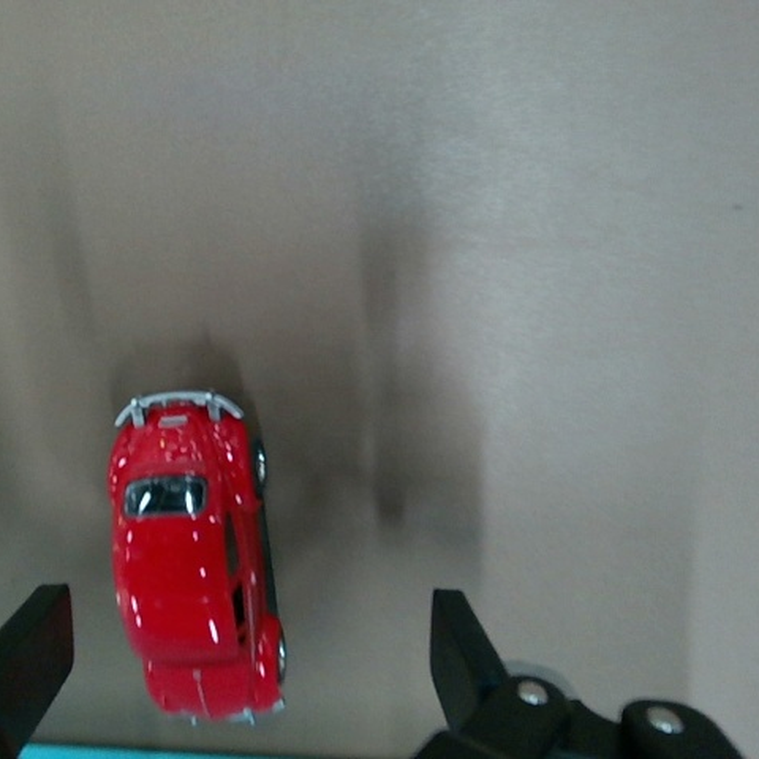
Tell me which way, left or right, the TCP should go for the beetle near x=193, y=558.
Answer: Left
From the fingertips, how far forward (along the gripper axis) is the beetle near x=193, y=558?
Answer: 0.008 metres
